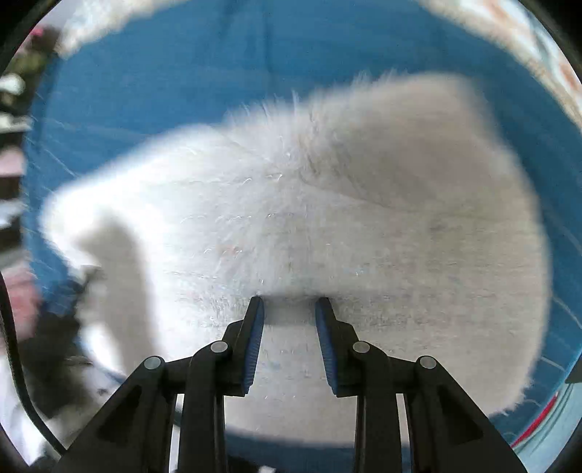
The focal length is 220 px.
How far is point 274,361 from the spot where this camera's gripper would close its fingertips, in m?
0.057

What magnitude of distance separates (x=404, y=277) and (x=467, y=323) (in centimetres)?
6.6

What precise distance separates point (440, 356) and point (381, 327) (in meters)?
0.059

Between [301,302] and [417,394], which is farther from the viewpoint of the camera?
[301,302]

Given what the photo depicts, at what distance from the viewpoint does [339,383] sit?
0.064 meters

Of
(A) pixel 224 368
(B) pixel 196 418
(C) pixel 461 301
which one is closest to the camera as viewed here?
(B) pixel 196 418

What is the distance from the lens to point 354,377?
6.6 centimetres

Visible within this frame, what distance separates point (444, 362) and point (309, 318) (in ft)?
0.373

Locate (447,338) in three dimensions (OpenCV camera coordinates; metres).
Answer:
(0.113, 0.064, 0.120)

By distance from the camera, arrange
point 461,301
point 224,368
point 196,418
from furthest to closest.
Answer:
point 461,301 > point 224,368 > point 196,418

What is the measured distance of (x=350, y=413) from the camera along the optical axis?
150mm

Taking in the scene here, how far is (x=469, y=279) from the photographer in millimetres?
110

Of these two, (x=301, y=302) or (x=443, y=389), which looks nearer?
(x=443, y=389)

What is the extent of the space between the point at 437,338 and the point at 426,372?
0.281 ft

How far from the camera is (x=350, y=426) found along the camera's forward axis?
15.3 centimetres

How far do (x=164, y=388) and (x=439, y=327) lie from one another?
0.161m

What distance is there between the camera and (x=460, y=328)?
0.379 ft

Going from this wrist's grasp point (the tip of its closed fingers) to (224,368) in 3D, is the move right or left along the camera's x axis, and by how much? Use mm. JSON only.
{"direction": "left", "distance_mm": 25}

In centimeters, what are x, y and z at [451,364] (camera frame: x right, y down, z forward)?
(12.6, 8.9, 12.1)

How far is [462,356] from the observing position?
117mm

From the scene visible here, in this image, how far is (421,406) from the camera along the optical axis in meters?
0.048

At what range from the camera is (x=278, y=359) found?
15.3cm

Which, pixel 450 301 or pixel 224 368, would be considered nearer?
pixel 224 368

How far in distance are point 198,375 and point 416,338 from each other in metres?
0.136

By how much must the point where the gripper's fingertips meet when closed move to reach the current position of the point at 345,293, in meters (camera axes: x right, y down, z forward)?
(0.034, -0.009, 0.006)

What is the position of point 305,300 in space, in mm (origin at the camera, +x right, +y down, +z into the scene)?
(10, 33, 141)
